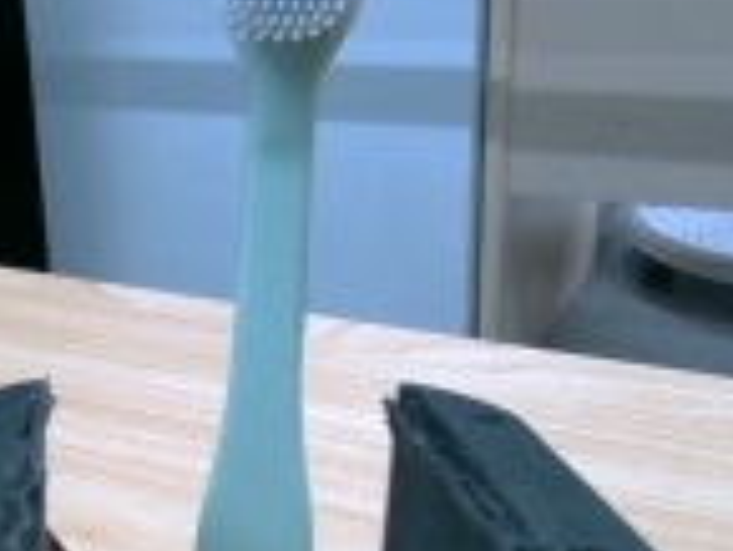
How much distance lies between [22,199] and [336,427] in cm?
132.8

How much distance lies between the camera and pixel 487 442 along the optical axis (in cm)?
9.4

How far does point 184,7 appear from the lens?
1589 mm

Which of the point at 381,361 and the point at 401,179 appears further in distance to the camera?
the point at 401,179

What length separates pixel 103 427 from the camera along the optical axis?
364 millimetres

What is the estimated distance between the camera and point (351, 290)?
160.0cm

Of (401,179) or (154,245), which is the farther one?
(154,245)

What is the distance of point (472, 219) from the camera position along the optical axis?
1.515 metres

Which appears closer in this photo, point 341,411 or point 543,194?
point 341,411

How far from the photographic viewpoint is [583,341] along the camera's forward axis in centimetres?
180.5

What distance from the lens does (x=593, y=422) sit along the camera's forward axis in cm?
36.5

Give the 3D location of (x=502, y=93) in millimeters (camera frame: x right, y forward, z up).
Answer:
(158, 1462, 220)

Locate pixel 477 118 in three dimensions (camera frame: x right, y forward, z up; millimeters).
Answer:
(128, 1465, 191)

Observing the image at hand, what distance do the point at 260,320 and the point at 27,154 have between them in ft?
5.099

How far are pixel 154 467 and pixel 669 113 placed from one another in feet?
3.836

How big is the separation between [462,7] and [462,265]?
1.076ft

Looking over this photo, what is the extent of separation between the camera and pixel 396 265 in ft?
5.141

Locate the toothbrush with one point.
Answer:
(265, 427)
